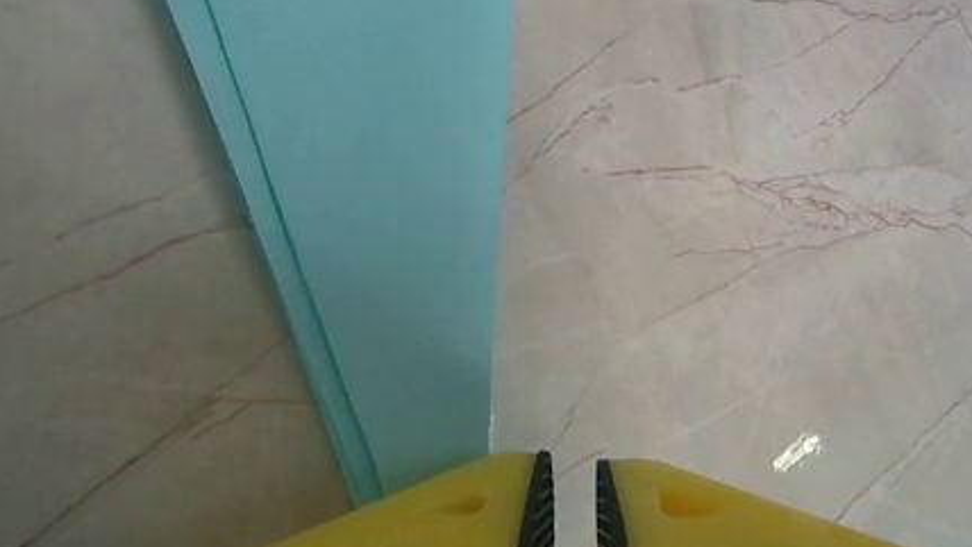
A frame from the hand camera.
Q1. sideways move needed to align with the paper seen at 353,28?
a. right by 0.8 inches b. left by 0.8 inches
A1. b

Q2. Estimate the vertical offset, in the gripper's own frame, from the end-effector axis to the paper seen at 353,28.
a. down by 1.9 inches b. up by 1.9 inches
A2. b

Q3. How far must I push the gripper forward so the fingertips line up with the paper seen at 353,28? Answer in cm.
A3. 1.2 centimeters

